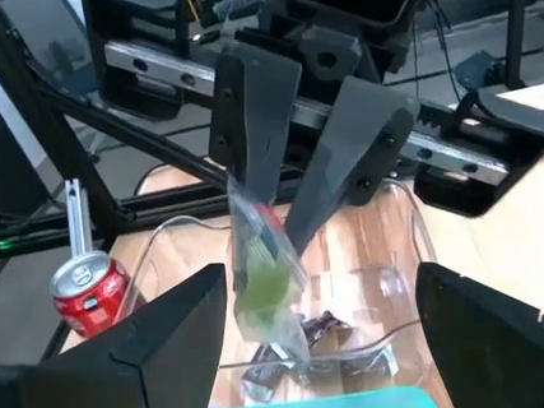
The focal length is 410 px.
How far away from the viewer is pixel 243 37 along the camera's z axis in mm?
158

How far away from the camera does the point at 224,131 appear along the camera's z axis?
6.50 inches

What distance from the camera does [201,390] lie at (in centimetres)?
8.5

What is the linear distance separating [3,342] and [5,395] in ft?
7.212

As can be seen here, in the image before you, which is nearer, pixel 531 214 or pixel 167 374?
pixel 167 374

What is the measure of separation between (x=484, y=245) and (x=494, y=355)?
40.6cm

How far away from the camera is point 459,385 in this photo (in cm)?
8.3

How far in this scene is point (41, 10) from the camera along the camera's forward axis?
2.846m

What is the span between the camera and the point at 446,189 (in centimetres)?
19.1

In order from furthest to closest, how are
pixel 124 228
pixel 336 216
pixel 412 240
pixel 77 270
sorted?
pixel 124 228 > pixel 336 216 > pixel 412 240 > pixel 77 270

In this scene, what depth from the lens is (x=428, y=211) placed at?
49.6 cm

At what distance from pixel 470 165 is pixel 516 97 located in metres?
0.589

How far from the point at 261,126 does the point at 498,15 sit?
366.1cm

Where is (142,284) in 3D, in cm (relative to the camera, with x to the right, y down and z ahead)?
(-12.1, 7.6, 39.2)

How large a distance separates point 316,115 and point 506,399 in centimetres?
12.1

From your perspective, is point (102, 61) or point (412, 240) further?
point (412, 240)

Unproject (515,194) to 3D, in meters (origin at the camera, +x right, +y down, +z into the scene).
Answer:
(0.288, -0.011, 0.476)

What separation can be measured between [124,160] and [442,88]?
6.781ft

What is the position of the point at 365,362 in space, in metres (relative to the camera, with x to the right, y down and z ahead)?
(0.081, 0.137, 0.353)

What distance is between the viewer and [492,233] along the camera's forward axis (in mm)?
440

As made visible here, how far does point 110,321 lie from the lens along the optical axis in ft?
1.180

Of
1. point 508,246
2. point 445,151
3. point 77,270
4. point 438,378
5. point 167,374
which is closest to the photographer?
point 167,374

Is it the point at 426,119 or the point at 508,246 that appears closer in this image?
the point at 426,119
